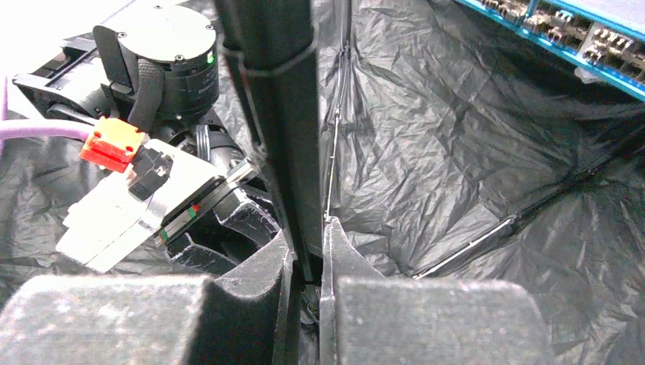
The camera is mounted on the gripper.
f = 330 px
Operator: Tell me the distance from the viewpoint to the point at (181, 137). [mm] Leave out the unit.
Robot: 232
Operator: I need to know if the point at (618, 287) is closer than 200 millimeters to the camera. (Y/N)
Robot: N
Operator: How far does the camera sit from the point at (135, 111), in mm? Leave out the unit.
Robot: 208
